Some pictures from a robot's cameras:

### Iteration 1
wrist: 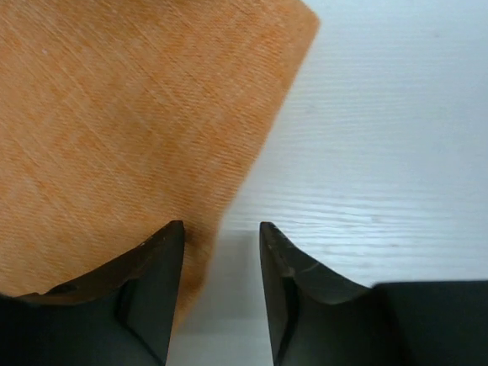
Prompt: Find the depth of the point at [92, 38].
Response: 17.5 cm.

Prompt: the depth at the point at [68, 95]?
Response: Roughly 16.7 cm.


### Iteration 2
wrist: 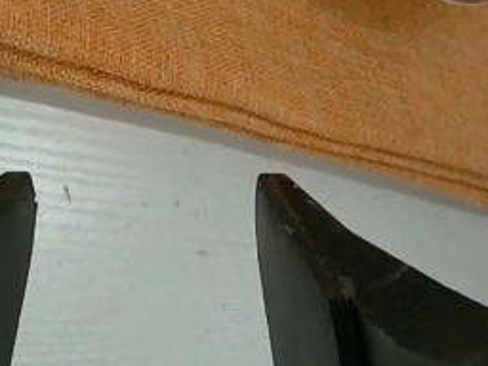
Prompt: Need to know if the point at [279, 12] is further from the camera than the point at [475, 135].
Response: no

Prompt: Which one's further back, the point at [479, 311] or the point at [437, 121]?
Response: The point at [437, 121], by depth.

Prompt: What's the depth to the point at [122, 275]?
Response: 23.9 cm or so.

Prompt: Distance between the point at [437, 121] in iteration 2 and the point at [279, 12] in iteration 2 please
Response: Around 9.7 cm, point to point.

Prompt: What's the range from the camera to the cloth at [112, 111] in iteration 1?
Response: Close to 16.7 cm.

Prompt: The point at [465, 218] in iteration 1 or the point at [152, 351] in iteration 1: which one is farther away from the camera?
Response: My answer is the point at [465, 218] in iteration 1.

